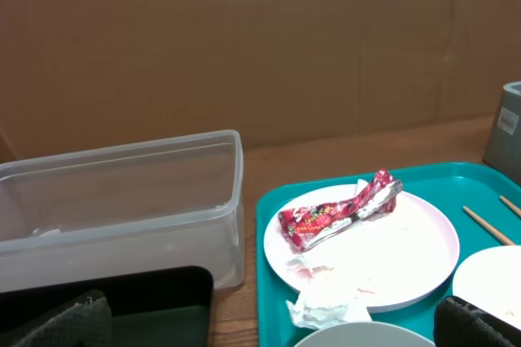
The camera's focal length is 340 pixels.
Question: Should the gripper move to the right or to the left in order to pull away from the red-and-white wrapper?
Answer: Left

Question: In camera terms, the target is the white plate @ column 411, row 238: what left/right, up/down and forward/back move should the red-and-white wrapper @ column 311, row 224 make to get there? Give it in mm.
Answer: Right: 102 millimetres, down: 15 millimetres, back: 5 millimetres

